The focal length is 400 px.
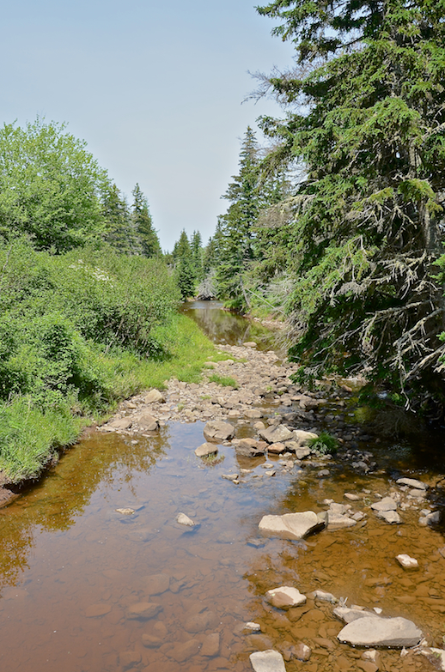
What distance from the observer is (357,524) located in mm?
7185

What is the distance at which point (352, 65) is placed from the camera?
8.73 meters

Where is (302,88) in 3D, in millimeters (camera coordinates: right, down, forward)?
(1955, -6018, 10012)

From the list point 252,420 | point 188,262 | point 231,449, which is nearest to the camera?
point 231,449

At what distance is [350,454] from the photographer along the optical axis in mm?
10199

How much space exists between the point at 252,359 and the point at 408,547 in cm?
1601

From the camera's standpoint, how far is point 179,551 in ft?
21.0

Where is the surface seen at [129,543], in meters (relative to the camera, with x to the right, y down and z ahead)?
(-1.57, 3.50, 6.61)

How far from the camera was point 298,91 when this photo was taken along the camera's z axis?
34.7ft

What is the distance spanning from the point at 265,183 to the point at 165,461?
7946 mm

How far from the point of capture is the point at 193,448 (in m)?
10.9

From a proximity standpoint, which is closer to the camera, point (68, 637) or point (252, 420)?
point (68, 637)

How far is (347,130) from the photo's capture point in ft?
25.3

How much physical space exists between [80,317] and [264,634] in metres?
12.4

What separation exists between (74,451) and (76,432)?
1.95ft

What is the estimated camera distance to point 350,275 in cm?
891

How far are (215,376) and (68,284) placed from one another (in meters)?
6.91

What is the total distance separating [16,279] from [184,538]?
9758mm

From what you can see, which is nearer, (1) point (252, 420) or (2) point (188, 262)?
(1) point (252, 420)

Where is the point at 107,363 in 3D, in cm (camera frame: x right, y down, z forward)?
(-421, 102, 1465)

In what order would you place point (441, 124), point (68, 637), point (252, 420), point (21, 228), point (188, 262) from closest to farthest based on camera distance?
point (68, 637)
point (441, 124)
point (252, 420)
point (21, 228)
point (188, 262)

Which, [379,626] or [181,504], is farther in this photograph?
[181,504]

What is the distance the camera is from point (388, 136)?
7901 mm
